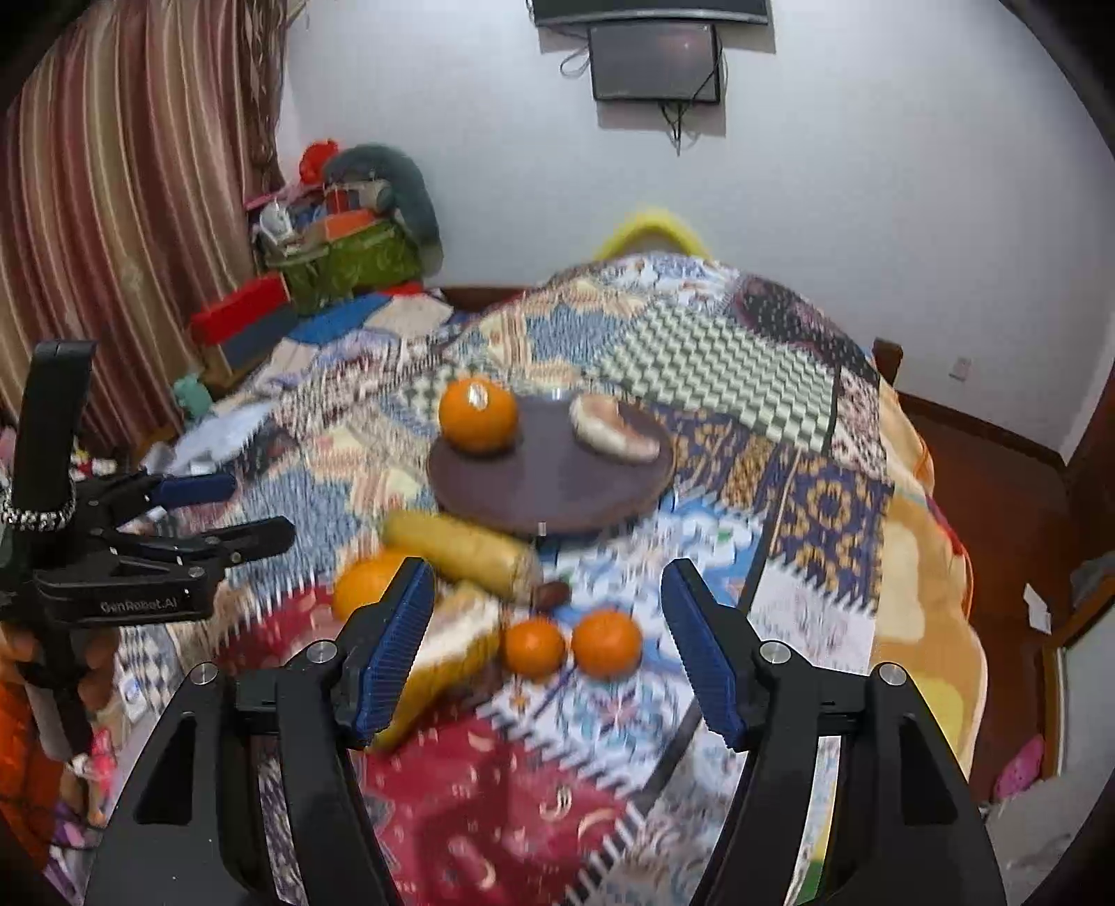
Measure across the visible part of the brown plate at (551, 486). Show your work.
Real size ≈ 18.5 cm
Edges: (428, 466), (673, 466)
Apparent size = 673 − 428 = 245 px
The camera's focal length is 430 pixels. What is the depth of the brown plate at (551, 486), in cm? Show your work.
Depth = focal length × real size / apparent size = 430 × 18.5 / 245 = 32.5 cm
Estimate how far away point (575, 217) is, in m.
1.351
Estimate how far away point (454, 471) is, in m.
0.333
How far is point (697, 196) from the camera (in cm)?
113.5
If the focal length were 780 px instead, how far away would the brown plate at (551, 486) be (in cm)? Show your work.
Depth = focal length × real size / apparent size = 780 × 18.5 / 245 = 58.9 cm
